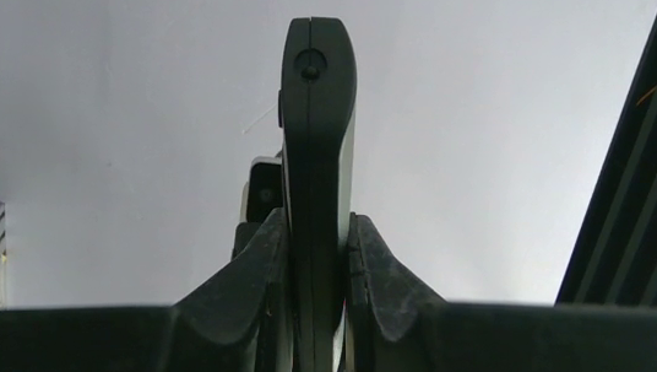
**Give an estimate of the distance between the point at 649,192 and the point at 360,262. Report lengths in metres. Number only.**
2.453

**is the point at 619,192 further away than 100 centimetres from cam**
yes

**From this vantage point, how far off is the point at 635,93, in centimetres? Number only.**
221.7

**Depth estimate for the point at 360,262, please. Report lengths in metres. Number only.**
0.102

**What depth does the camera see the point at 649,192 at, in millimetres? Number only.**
2175

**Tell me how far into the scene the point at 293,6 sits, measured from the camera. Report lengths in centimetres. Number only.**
67.3

